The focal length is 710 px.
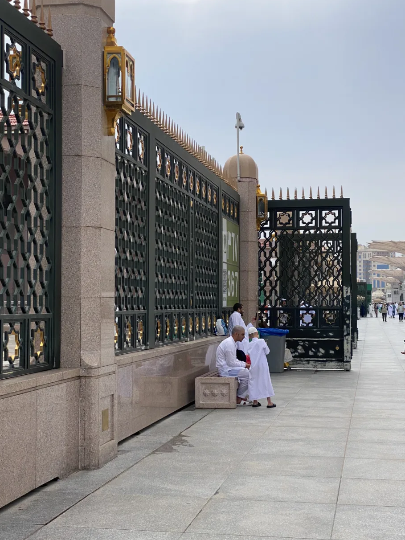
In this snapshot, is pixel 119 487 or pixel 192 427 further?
pixel 192 427

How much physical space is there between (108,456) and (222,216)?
8362 mm

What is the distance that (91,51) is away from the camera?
7014mm

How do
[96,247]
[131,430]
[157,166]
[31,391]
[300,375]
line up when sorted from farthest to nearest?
[300,375] → [157,166] → [131,430] → [96,247] → [31,391]

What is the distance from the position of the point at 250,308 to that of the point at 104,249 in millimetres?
9869

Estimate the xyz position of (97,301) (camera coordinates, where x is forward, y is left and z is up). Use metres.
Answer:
(7.01, 1.03, -0.31)

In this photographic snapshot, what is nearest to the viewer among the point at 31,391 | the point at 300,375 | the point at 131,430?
the point at 31,391

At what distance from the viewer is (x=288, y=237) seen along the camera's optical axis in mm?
17810

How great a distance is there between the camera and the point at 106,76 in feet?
23.2

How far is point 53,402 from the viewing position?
624 centimetres

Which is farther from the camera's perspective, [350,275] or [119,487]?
[350,275]

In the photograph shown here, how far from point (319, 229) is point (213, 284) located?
15.4ft

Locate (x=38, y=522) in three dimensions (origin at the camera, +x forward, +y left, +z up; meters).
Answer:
(5.08, 1.17, -1.80)

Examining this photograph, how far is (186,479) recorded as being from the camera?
632 centimetres

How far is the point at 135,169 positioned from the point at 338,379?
816 centimetres

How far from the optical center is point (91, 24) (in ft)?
23.0

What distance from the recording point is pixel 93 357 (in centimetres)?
687

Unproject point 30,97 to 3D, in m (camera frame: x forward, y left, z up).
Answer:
(6.29, 1.52, 1.52)

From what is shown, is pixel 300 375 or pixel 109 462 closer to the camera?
pixel 109 462

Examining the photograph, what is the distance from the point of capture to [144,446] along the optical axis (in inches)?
312

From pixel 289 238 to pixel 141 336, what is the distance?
9241mm

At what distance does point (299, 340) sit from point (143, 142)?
9237 millimetres

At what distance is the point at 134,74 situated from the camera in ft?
24.8
